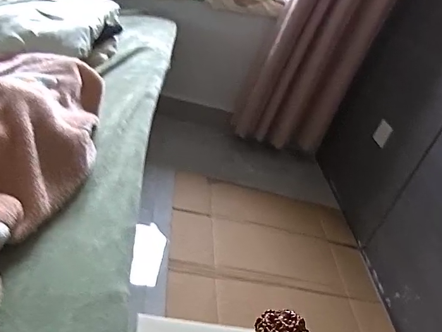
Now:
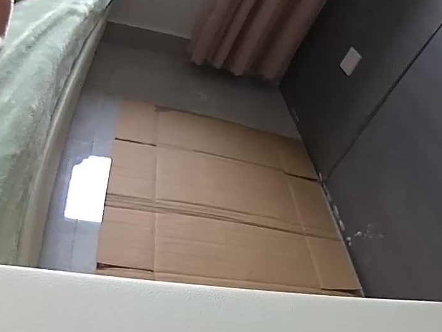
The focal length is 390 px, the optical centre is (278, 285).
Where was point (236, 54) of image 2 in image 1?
[276, 127]
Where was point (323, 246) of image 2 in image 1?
[365, 307]
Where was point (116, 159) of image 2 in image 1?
[176, 228]
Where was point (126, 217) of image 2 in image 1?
[190, 282]
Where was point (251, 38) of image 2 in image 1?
[290, 113]
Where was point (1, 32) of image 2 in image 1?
[97, 113]
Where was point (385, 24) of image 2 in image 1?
[412, 97]
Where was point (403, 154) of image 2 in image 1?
[434, 220]
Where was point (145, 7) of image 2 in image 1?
[189, 81]
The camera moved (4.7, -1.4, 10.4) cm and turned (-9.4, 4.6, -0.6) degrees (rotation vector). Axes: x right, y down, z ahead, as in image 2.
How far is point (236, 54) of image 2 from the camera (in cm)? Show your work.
In image 1: (276, 127)
Lens distortion: too large to triangulate
Depth by eye: about 134.7 cm
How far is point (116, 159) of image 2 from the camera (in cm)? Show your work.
In image 1: (176, 228)
Lens distortion: too large to triangulate
Depth by eye: about 93.3 cm
